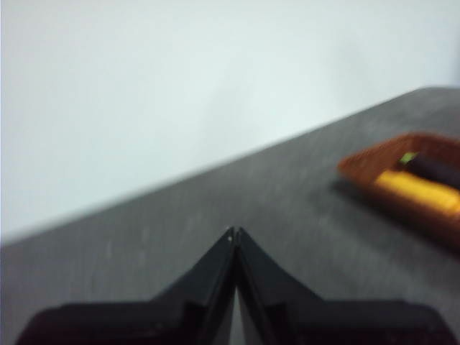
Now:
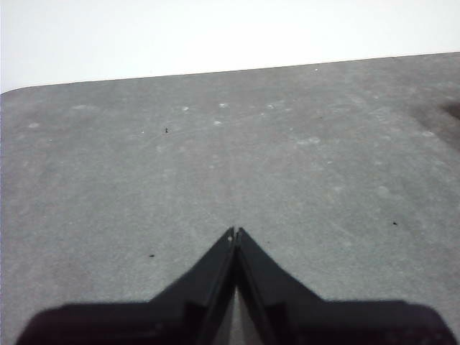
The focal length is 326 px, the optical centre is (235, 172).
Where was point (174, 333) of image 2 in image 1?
on the gripper
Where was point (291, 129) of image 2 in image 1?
hidden
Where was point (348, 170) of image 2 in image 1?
hidden
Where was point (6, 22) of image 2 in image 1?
out of view
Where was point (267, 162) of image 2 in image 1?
hidden
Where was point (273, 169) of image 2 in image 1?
hidden
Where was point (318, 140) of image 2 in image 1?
hidden
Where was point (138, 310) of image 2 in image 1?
on the gripper
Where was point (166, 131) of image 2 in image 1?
hidden
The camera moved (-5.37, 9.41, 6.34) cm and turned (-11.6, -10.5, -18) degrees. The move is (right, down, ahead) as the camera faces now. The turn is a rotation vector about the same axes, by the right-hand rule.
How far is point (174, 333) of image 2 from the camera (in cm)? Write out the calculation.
Same point in image 1: it moves with the camera, so can't triangulate
Depth ≈ 5.2 cm
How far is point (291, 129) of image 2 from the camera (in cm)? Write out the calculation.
Same point in image 1: hidden, so can't triangulate
Depth ≈ 46.8 cm
